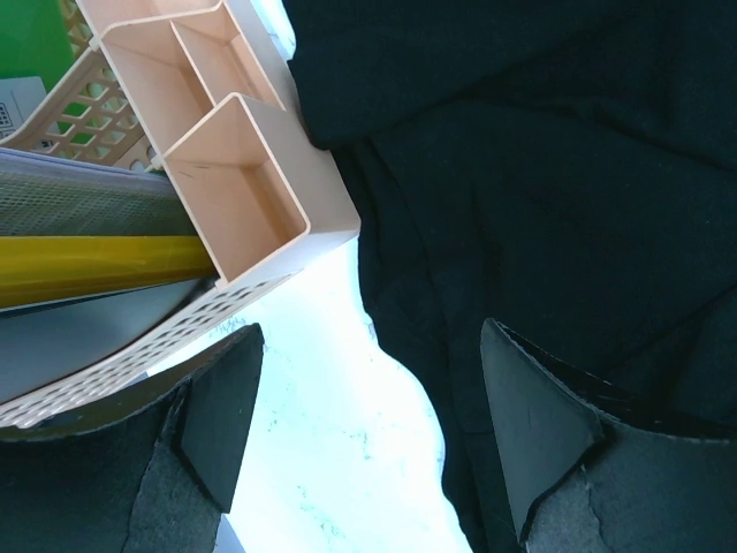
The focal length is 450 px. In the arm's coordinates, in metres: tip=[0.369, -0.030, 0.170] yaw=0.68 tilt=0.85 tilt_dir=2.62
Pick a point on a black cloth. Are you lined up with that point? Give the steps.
Black cloth: pixel (536, 152)
Where the gripper would land, going straight down: (461, 285)
Gap right in the picture: about 0.042 m
Gap up in the picture: about 0.076 m
Picture right, in the arm's axes = (cos(yaw), sin(yaw)) = (cos(0.68), sin(0.68)) = (0.778, 0.629)
Picture up, in the arm's axes = (-sin(yaw), cos(yaw)) = (-0.629, 0.778)
Move = gap right * picture right + gap up * picture up = 0.042 * (0.778, 0.629) + 0.076 * (-0.629, 0.778) = (-0.015, 0.086) m
Target = tip + move = (0.369, -0.030) + (-0.015, 0.086) = (0.354, 0.056) m
Distance to move = sqrt((-0.015)^2 + 0.086^2) = 0.087 m
Lined up (within 0.02 m)? 0.087 >= 0.02, so no
